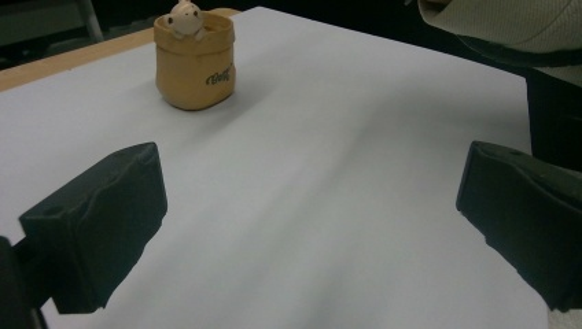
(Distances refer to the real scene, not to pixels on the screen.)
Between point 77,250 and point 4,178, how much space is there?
250 mm

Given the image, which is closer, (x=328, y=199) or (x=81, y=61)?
(x=328, y=199)

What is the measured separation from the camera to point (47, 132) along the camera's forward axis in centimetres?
27.0

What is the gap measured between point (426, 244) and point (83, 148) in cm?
29.2

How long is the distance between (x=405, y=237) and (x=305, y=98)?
0.21 m

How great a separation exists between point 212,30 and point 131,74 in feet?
0.41

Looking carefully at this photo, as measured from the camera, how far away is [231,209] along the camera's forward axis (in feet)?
0.73

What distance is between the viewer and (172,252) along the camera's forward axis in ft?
0.63

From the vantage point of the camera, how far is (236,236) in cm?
20.6

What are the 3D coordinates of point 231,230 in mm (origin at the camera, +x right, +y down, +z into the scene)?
(-42, 46, 209)

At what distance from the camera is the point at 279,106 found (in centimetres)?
34.1

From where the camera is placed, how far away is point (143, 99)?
1.073 ft

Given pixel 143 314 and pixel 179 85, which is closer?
pixel 143 314

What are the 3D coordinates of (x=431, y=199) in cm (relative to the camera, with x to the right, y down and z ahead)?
(11.9, 2.9, 25.1)

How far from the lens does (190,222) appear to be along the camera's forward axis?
0.693 feet

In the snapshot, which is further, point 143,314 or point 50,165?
point 50,165

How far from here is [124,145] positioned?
10.49 inches

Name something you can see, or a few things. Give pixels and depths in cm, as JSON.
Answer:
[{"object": "little tan pot", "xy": [194, 63], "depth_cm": 27.9}]
